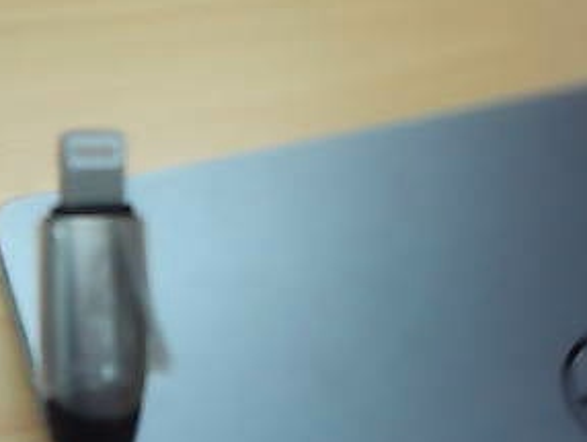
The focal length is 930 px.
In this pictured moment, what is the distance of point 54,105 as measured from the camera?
1.083 feet

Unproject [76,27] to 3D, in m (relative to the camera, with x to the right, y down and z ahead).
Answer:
(-0.085, -0.076, 0.359)

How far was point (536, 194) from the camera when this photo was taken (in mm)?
327

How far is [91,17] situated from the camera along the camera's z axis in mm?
365

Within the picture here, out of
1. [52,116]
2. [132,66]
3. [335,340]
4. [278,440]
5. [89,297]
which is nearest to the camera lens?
[89,297]

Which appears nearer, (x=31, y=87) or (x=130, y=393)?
(x=130, y=393)

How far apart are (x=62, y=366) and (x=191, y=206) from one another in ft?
0.686

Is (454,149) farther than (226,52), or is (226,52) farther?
(226,52)

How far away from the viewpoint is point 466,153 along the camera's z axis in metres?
0.332

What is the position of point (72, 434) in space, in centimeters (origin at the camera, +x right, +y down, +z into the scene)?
(-1.9, 1.8, 7.8)

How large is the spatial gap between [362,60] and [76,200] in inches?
12.23

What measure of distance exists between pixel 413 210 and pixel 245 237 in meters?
0.059

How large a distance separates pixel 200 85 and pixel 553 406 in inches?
6.70

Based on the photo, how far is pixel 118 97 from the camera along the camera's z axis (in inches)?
13.41

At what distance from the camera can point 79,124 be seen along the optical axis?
0.327m

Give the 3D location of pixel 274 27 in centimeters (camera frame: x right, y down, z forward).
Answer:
(-0.8, -8.0, 38.5)

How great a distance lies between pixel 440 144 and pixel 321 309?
0.288 feet

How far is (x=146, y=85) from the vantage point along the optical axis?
348 millimetres

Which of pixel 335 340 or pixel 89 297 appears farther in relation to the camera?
pixel 335 340

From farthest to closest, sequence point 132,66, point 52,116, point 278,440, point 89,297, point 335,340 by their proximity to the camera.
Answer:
point 132,66
point 52,116
point 335,340
point 278,440
point 89,297

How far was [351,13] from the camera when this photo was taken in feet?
1.322

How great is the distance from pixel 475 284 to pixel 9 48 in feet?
0.623

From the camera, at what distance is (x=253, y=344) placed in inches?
10.34
